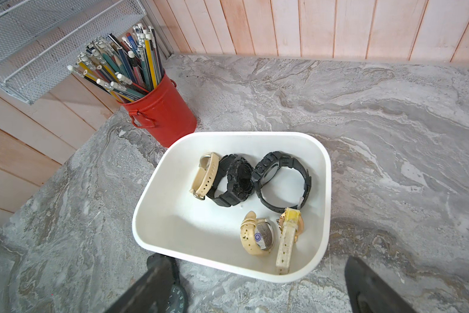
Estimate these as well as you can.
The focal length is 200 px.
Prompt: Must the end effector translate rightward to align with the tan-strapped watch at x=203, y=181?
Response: no

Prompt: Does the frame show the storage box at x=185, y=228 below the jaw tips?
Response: No.

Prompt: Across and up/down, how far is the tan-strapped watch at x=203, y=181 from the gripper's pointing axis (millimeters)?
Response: It's 85 millimeters left and 76 millimeters down in the gripper's frame.

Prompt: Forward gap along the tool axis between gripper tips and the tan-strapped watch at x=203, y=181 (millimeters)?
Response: Something like 184 millimeters.

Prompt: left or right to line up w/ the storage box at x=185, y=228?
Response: Hmm, left.

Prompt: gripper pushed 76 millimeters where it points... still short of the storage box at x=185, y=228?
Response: yes

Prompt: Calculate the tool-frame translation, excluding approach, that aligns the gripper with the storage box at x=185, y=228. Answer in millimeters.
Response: The alignment correction needed for the storage box at x=185, y=228 in gripper coordinates is 115 millimeters left and 139 millimeters down.

